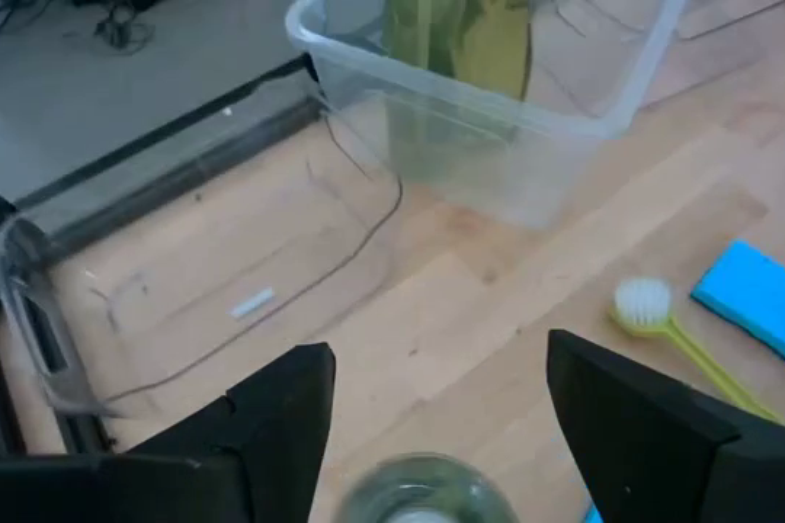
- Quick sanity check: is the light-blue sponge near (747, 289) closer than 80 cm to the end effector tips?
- yes
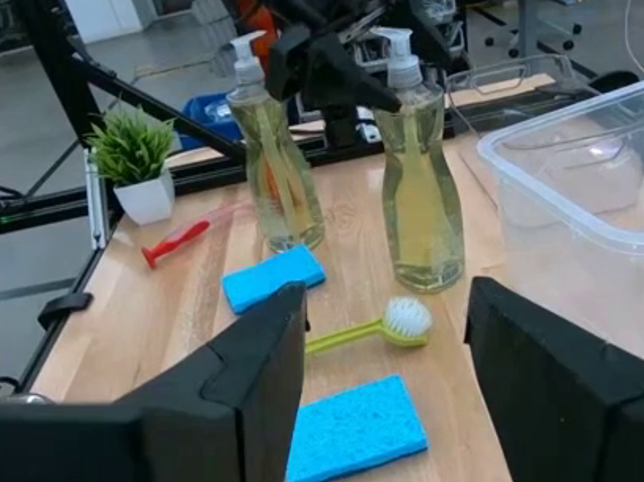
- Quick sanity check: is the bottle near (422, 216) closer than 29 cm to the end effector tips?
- no
